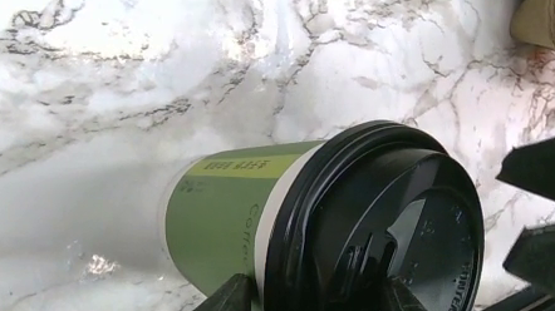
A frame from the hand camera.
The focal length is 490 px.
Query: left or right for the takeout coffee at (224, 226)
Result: Left, as far as I can tell.
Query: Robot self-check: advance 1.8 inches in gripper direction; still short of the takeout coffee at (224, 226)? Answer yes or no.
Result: No
